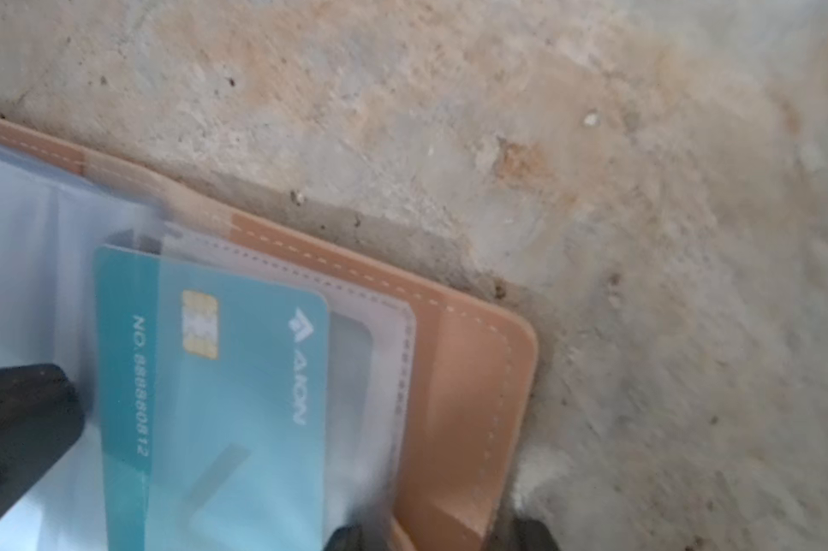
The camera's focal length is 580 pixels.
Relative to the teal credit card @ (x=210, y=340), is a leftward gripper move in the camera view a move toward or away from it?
toward
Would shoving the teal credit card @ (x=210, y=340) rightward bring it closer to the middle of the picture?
yes
